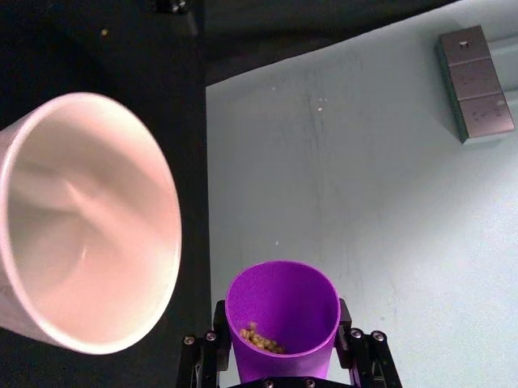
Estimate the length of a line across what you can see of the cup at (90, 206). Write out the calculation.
Real size ~ 12.2 cm
Opposite edges: (90, 94), (90, 352)
Size in pixels = 352 - 94 = 258 px
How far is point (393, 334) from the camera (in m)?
0.64
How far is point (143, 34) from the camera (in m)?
0.38
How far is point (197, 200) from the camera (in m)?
0.45
